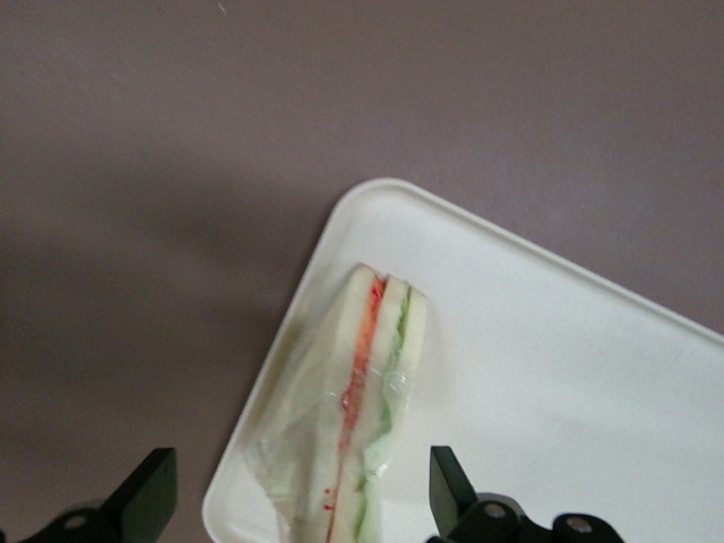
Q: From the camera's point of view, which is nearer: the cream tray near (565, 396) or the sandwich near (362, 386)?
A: sandwich
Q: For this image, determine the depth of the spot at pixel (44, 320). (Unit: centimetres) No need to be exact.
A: 27
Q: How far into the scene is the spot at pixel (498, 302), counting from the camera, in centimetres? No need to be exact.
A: 27
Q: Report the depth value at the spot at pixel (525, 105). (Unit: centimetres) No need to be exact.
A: 25
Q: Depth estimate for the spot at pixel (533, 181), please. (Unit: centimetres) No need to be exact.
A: 26
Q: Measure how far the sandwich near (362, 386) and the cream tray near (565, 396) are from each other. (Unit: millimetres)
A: 142
